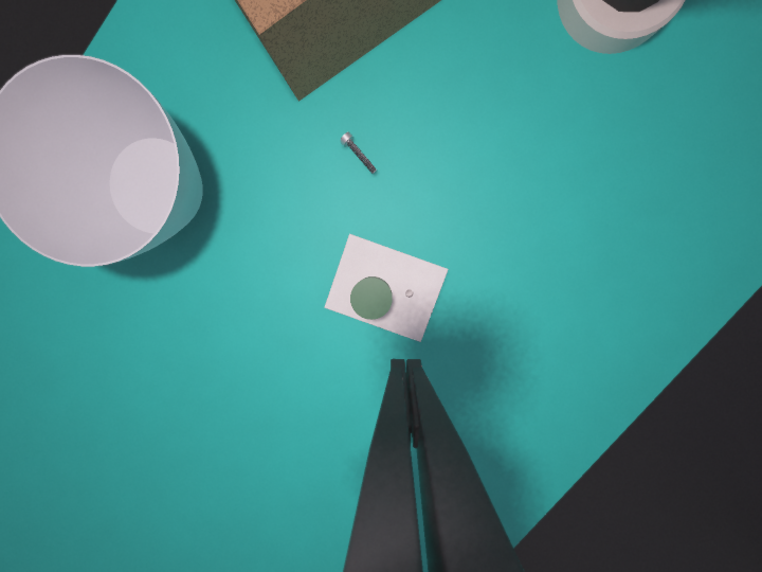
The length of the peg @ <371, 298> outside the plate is 0.019 metres.
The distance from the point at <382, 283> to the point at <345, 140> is 0.122 metres.
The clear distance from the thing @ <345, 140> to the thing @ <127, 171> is 0.112 metres.
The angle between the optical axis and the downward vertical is 6°.
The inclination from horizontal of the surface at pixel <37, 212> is 71°.
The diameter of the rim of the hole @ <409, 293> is 0.007 metres.
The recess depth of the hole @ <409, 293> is 0.009 metres.
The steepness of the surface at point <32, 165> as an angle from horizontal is 70°.
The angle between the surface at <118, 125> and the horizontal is 64°.
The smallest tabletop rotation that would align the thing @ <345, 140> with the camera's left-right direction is 49°.
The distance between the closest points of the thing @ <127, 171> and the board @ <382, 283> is 0.118 metres.
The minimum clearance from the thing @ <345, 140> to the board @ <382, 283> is 0.053 metres.
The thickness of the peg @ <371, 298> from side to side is 0.033 metres.
